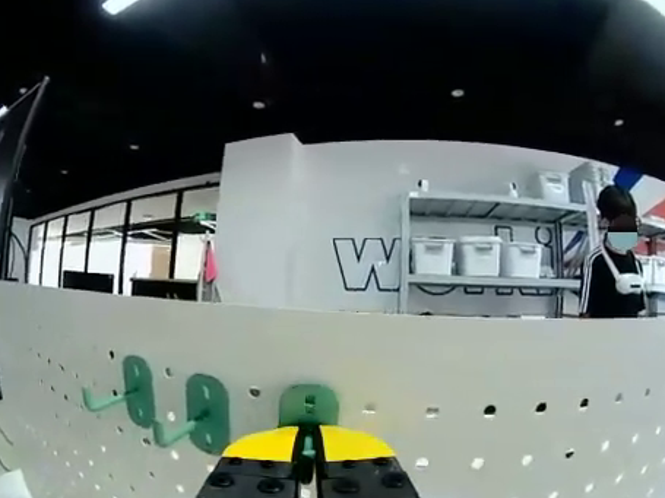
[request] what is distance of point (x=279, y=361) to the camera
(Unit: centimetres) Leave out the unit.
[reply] 12.4
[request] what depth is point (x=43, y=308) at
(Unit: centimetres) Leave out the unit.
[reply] 17.0
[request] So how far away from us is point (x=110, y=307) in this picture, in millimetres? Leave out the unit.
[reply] 149
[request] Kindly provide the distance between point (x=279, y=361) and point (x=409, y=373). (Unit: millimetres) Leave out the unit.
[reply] 55
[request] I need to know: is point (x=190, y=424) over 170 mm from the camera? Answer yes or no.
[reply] no
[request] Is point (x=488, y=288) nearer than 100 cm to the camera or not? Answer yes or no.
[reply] no
